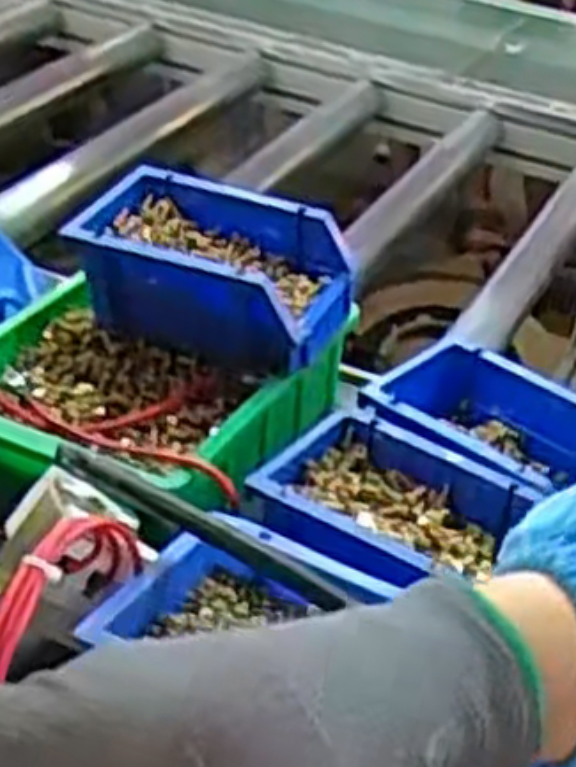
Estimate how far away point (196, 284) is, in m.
0.74
